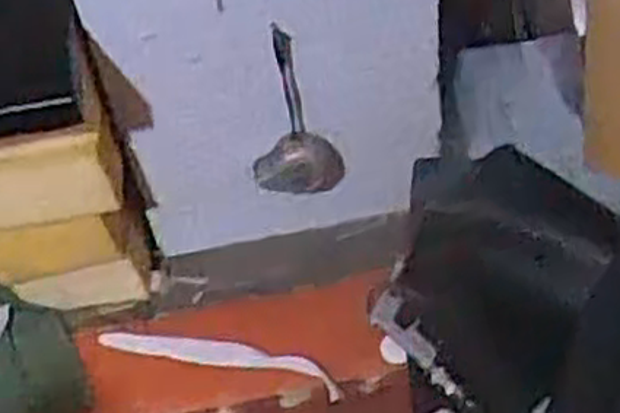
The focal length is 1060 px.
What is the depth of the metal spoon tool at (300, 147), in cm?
104.9
